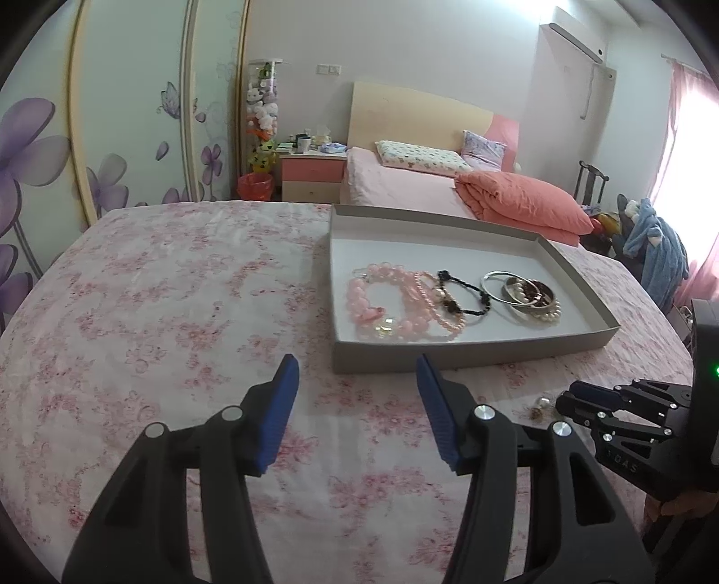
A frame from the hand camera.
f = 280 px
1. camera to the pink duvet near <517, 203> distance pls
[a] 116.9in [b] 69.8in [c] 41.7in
[c] 41.7in
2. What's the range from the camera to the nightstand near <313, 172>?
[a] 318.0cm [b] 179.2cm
[b] 179.2cm
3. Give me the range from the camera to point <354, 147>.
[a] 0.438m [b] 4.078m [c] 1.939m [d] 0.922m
[c] 1.939m
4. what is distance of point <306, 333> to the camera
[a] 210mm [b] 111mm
[a] 210mm
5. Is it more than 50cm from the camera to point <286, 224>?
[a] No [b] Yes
[a] No
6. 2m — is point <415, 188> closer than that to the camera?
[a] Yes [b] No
[a] Yes
